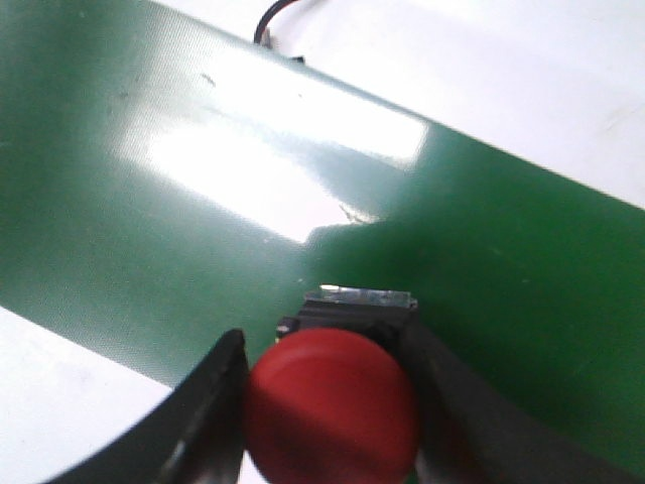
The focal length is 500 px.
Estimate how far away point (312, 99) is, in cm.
21.4
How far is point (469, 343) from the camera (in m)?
0.21
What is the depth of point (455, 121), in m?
0.28
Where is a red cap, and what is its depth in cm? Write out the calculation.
Position in the image: (333, 408)
Opposite edges: (245, 405), (415, 405)
Size in the image = 415 − 245 = 170 px
True size ≈ 3.3 cm
Depth = focal length × true size ÷ size in the image = 500 × 3.3 ÷ 170 = 9.7 cm
